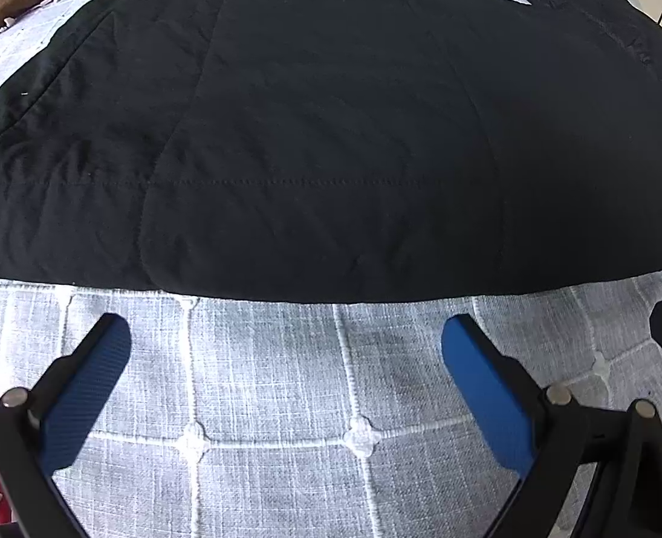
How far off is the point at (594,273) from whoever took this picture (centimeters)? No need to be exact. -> 19 centimeters
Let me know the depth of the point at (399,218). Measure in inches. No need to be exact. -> 6 inches
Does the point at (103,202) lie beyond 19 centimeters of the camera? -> nope
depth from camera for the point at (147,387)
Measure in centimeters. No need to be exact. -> 16 centimeters
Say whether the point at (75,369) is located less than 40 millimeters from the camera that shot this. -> nope
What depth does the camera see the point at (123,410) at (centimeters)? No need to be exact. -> 15 centimeters
